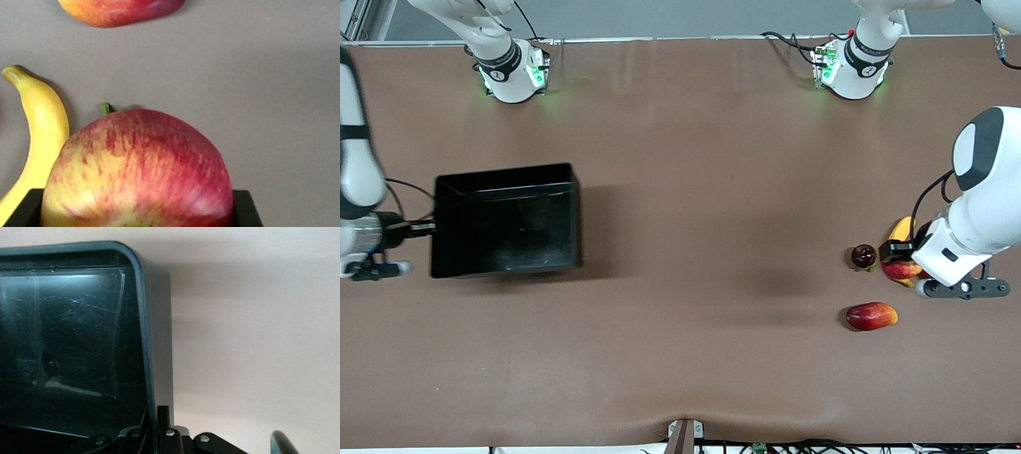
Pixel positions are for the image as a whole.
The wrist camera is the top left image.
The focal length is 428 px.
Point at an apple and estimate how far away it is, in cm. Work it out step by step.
Pixel: (135, 176)
Opposite edges: (41, 214), (231, 214)
Apparent span = 231 − 41 = 190 px
Real span ≈ 6.1 cm
Distance = focal length × real span ÷ apparent span = 428 × 6.1 ÷ 190 = 13.7 cm
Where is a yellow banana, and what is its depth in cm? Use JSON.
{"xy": [39, 132], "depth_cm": 42.6}
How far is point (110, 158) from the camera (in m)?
0.133
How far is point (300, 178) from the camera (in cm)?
45.7
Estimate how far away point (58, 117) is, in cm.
42.9
